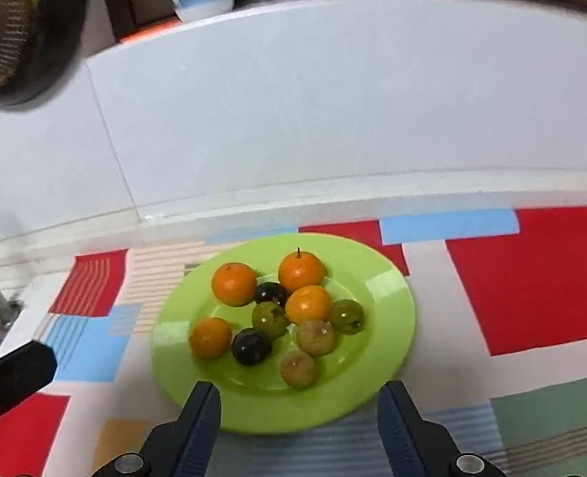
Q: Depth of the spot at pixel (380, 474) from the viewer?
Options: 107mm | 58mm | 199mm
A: 199mm
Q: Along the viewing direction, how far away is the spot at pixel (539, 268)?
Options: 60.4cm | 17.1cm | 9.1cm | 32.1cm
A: 32.1cm
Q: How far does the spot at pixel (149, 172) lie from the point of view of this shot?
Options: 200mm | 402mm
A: 402mm
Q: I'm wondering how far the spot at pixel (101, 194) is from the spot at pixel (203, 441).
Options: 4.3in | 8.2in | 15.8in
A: 15.8in
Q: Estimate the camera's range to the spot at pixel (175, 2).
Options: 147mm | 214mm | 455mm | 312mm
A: 312mm
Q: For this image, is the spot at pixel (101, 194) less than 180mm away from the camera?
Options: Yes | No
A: No
